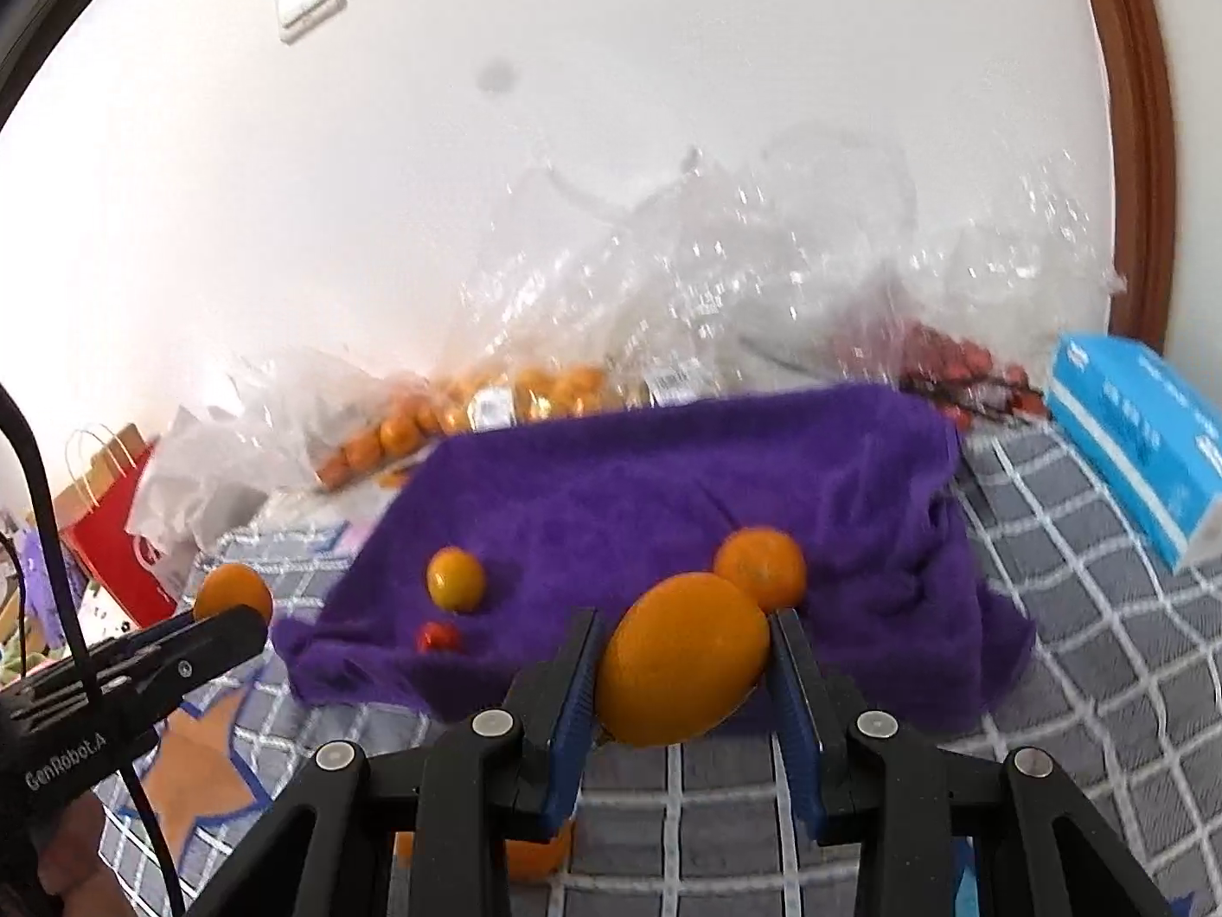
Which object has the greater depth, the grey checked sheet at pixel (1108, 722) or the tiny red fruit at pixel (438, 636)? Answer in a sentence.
Checking the grey checked sheet at pixel (1108, 722) against the tiny red fruit at pixel (438, 636), the farther from the camera turns out to be the tiny red fruit.

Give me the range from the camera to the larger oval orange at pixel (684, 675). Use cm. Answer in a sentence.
The larger oval orange at pixel (684, 675) appears at a camera distance of 9.7 cm.

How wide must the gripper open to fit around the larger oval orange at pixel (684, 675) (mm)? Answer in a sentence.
The breadth of the larger oval orange at pixel (684, 675) is about 30 mm.

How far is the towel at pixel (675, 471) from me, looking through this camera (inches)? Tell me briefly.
The depth of the towel at pixel (675, 471) is 13.4 in.

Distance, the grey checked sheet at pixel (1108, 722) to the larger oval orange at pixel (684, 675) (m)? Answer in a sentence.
The Euclidean distance from the grey checked sheet at pixel (1108, 722) to the larger oval orange at pixel (684, 675) measures 0.184 m.

